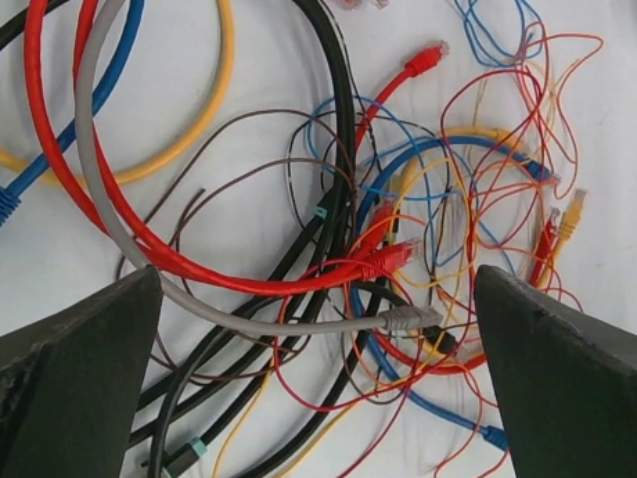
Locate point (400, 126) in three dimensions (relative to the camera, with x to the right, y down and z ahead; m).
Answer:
(0.054, -0.074, 0.353)

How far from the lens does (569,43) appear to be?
474 millimetres

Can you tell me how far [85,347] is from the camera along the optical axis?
0.103 meters

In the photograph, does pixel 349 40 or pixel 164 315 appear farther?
pixel 349 40

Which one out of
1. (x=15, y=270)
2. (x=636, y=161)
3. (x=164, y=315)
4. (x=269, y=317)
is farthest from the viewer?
(x=636, y=161)

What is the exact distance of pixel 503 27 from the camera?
0.419 meters

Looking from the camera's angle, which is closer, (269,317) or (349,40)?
(269,317)

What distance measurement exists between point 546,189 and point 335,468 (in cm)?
28.5

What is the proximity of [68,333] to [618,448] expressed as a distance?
0.299ft

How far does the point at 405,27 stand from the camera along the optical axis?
360 mm

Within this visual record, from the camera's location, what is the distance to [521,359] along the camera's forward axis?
0.379 feet

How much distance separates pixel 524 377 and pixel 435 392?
0.942ft

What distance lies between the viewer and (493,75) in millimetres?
414

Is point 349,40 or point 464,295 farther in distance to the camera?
point 464,295

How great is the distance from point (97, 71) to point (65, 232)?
76 mm

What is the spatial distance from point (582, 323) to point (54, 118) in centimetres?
23.0

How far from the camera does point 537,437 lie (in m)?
0.109

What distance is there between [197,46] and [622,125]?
0.445 m

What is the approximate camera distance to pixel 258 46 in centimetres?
29.8

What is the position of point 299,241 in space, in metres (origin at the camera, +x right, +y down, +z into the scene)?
(-0.010, 0.001, 0.306)

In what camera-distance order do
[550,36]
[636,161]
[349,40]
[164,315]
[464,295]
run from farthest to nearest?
[636,161] → [550,36] → [464,295] → [349,40] → [164,315]

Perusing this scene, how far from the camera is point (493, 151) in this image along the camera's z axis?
1.348ft

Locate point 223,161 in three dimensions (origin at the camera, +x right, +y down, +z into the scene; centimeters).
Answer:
(-5.1, -4.2, 28.9)
